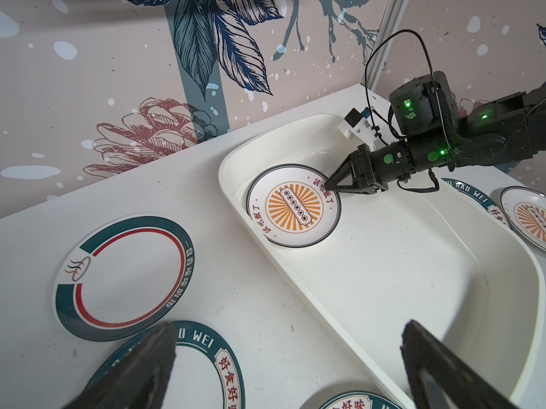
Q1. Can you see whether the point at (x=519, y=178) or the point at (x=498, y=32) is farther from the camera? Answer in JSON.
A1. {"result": "point at (x=519, y=178)"}

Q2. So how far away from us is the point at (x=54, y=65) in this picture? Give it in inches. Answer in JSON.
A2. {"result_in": 13.7}

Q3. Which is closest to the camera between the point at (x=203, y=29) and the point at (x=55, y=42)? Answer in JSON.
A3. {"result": "point at (x=55, y=42)"}

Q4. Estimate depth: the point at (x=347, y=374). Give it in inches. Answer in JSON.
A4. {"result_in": 11.9}

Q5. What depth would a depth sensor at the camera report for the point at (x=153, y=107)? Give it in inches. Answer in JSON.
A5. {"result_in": 18.2}

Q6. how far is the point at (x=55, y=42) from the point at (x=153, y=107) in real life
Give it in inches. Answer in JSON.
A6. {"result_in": 5.9}

